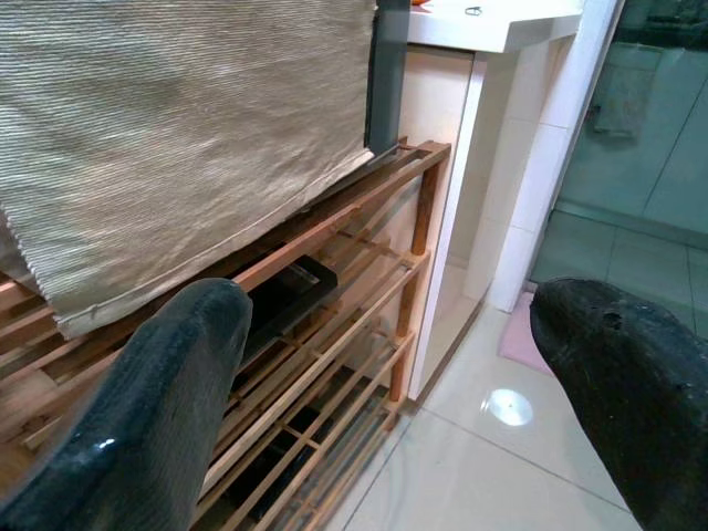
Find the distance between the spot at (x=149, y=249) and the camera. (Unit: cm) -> around 25.7 centimeters
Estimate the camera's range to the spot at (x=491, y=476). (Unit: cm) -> around 84.6 centimeters
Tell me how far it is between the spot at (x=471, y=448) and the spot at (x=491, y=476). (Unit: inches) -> around 2.4 inches
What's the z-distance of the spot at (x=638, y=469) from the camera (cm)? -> around 7.1 centimeters
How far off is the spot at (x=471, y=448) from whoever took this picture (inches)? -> around 34.8 inches
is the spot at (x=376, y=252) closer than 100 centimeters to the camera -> yes
